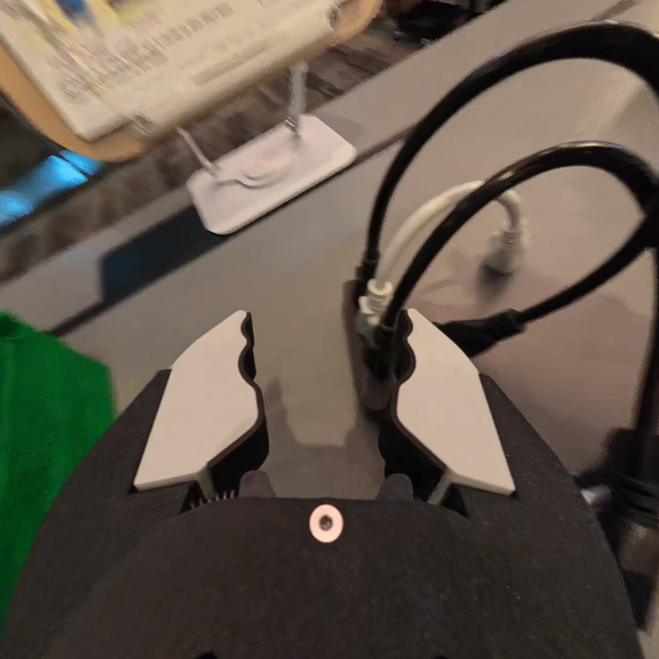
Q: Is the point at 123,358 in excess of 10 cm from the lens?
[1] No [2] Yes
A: 2
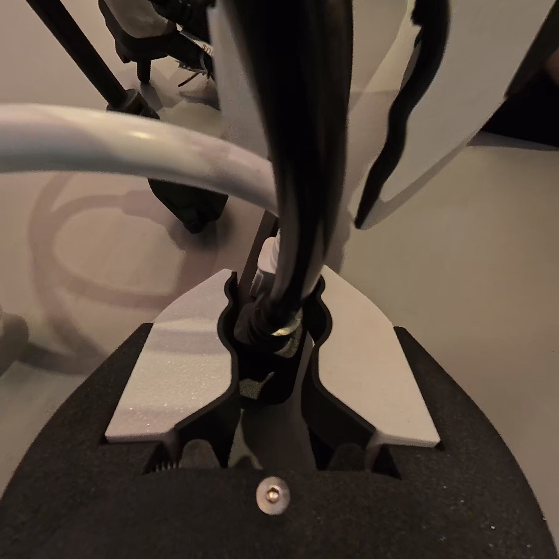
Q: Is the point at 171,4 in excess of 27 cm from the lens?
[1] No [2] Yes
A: 1
